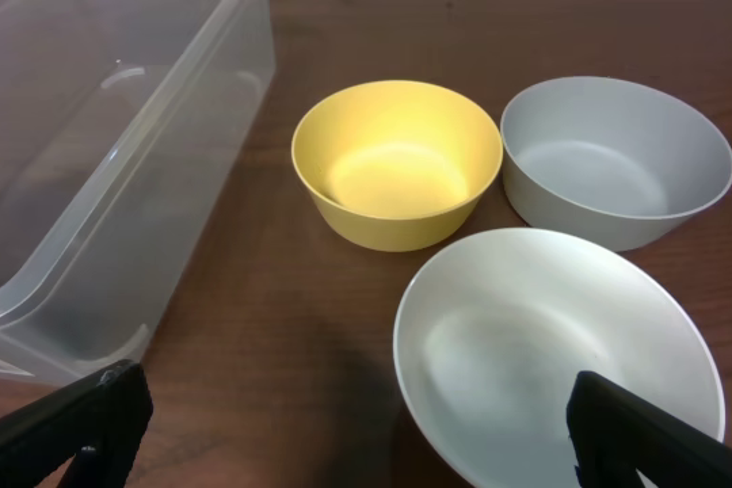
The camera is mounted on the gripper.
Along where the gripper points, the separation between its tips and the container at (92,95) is 32.1 centimeters.
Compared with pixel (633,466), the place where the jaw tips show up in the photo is higher.
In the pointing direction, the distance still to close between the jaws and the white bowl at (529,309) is 11.9 centimeters.
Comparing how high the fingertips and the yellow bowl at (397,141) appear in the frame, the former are lower.
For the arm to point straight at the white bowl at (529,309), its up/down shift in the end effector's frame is 5.4 centimeters down.
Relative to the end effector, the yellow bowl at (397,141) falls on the right.
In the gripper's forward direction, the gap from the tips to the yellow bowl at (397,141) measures 23.4 centimeters.
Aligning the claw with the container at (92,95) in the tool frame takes 22.6 centimeters to the left and 3.0 centimeters up.
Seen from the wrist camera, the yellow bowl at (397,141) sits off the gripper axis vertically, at 0.8 centimeters up.
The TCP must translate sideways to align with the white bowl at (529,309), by 9.0 centimeters to the right.
